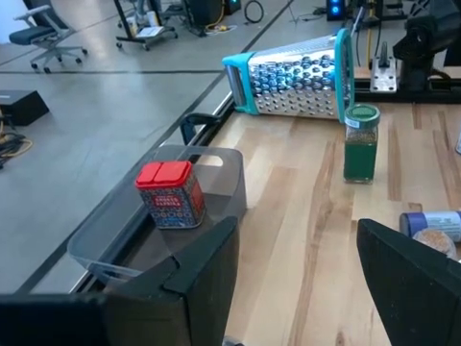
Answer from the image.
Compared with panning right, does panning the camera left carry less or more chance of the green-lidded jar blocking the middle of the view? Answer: less
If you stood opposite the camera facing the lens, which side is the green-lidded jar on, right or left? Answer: left
